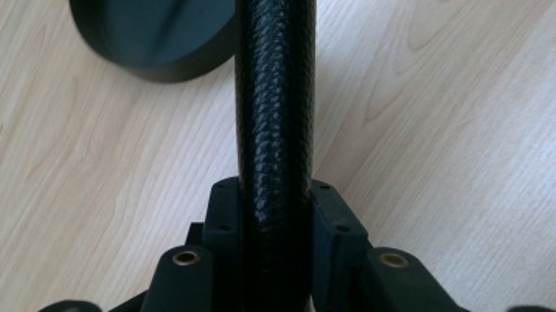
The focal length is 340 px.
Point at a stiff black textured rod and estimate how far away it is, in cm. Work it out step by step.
Position in the image: (275, 117)
Edge pixels: (241, 185), (309, 186)
Span in the image = √((309 - 241)² + (186 - 185)²) = 68 px
Real span ≈ 1.9 cm
Distance from the camera = focal length × real span / span in the image = 340 × 1.9 / 68 = 9.5 cm
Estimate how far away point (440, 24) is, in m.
0.187
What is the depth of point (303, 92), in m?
0.089
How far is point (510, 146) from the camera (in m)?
0.172
